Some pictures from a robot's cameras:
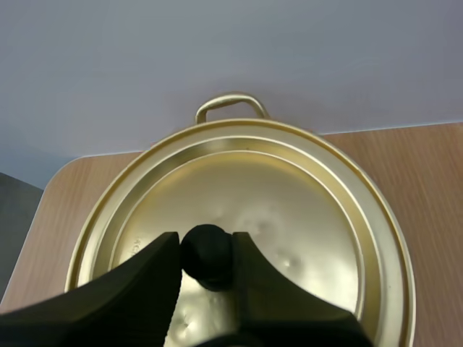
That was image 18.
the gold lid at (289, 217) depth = 0.16 meters
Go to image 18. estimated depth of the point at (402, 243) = 0.14 meters
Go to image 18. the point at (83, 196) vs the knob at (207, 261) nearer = The knob at (207, 261)
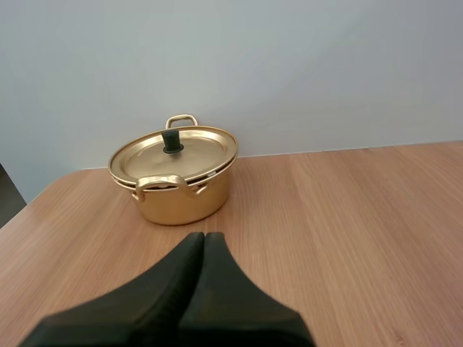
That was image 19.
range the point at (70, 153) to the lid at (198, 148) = 0.29 meters
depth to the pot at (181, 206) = 0.32 meters
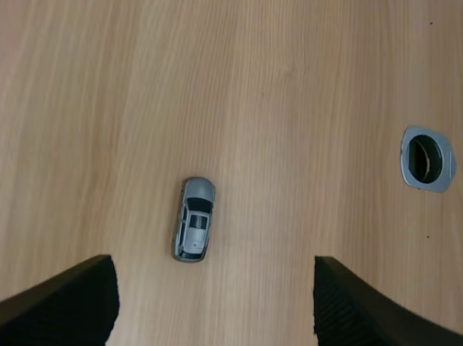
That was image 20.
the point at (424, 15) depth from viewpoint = 0.41 meters
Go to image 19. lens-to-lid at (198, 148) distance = 0.37 meters
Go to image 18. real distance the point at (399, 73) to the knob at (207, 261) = 0.18 meters
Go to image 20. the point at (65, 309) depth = 0.09 meters
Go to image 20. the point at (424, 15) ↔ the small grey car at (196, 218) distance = 0.37 meters
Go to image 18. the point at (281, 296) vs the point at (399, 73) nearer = The point at (281, 296)
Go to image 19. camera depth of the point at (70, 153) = 0.51 meters
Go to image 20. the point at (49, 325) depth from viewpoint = 0.08 meters
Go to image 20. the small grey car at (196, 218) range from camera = 0.28 meters
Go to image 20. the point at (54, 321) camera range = 0.09 meters
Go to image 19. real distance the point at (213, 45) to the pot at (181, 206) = 0.24 meters
